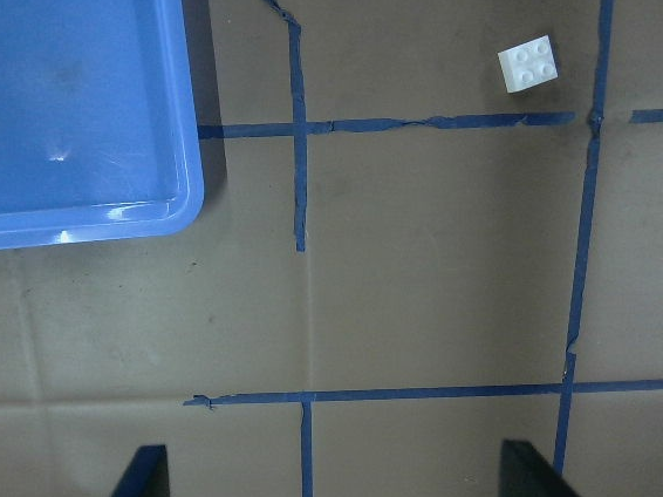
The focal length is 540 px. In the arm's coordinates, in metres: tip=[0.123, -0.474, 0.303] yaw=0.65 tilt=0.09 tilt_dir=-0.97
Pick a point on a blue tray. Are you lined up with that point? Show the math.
Blue tray: pixel (55, 129)
Where the gripper would land: (306, 254)
Gap right in the picture ≈ -0.200 m
Gap up in the picture ≈ 0.108 m
Picture right, in the arm's axes = (cos(yaw), sin(yaw)) = (cos(0.65), sin(0.65)) = (0.796, 0.605)
Picture up, in the arm's axes = (-sin(yaw), cos(yaw)) = (-0.605, 0.796)
Move = gap right × picture right + gap up × picture up = -0.200 × (0.796, 0.605) + 0.108 × (-0.605, 0.796) = (-0.225, -0.035) m
New position = tip + move = (0.123, -0.474) + (-0.225, -0.035) = (-0.102, -0.509) m
Distance to move = √((-0.225)² + (-0.035)²) = 0.228 m
Lined up (within 0.02 m)? 0.228 ≥ 0.02, so no
